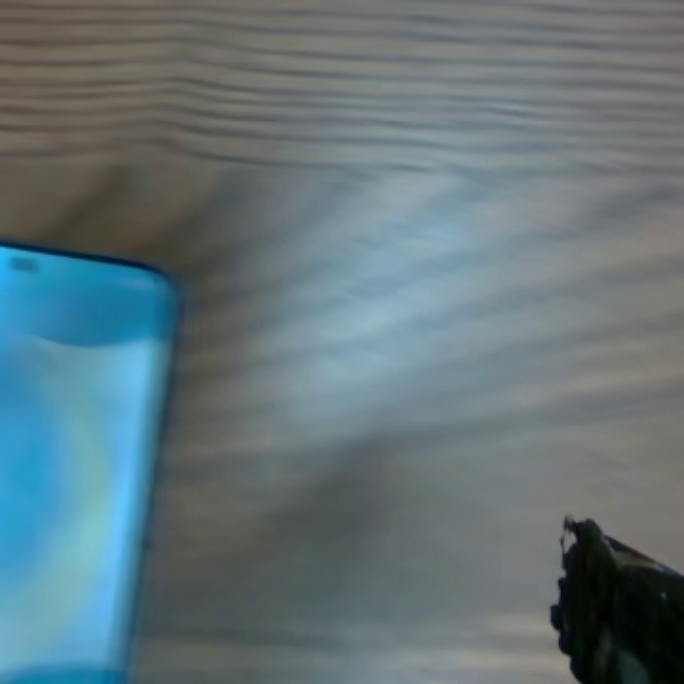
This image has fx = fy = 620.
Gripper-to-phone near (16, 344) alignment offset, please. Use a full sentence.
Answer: To point right at the phone, I need to shift 0.063 m left and 0.006 m up.
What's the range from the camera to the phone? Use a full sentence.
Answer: The camera's distance to the phone comes out to 0.150 m.
